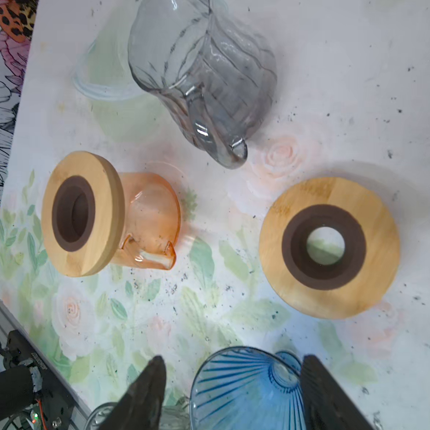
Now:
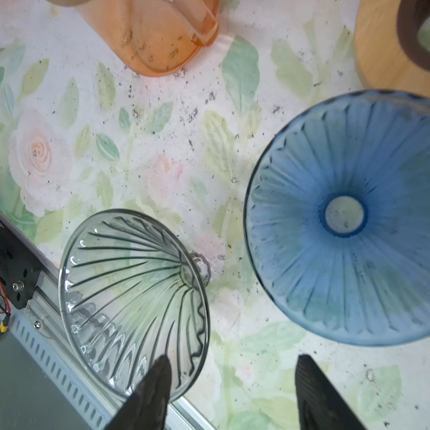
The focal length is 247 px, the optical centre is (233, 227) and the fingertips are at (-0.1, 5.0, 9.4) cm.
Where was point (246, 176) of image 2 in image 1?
[214, 336]
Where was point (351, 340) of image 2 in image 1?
out of view
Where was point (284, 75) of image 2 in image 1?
[229, 264]
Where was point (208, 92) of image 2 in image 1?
[182, 273]
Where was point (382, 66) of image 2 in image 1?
[280, 280]
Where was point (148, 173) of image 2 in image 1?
[147, 330]
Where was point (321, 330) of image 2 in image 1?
out of view
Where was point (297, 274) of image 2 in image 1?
out of view
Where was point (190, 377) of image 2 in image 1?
out of view
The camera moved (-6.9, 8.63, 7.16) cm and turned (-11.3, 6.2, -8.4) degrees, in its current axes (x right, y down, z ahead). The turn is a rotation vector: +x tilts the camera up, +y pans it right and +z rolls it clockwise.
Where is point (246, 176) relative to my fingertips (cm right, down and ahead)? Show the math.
Match in image 1: (214, 336)
Lens distortion: small, but non-square pixels can throw off triangulation
Depth ≈ 19.7 cm
Right of the camera ≈ 1.0 cm
Down from the camera ≈ -3.8 cm
Offset = (right, down, depth) - fingertips = (1.0, -3.8, 19.7) - (-0.1, 5.0, 9.4) = (1.1, -8.8, 10.3) cm
Between the fingers? no
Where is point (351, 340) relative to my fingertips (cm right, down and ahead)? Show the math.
Match in image 1: out of view, so can't triangulate
Depth ≈ 10.6 cm
Right of the camera ≈ 5.1 cm
Down from the camera ≈ 4.5 cm
Offset = (right, down, depth) - fingertips = (5.1, 4.5, 10.6) - (-0.1, 5.0, 9.4) = (5.2, -0.5, 1.2) cm
Between the fingers? no
